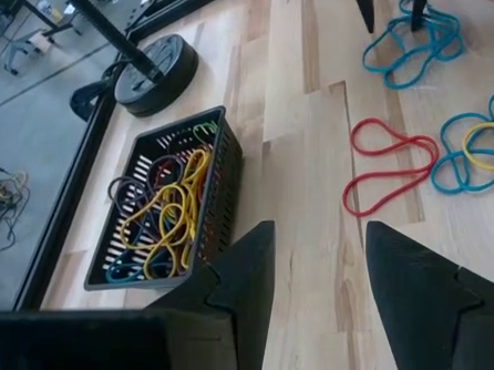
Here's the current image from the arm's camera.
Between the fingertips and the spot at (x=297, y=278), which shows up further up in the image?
the fingertips

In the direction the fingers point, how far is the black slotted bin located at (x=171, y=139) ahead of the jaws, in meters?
0.241

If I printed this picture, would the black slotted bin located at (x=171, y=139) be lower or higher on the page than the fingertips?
higher

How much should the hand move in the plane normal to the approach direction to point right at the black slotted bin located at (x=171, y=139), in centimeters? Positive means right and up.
-12.5, -3.1

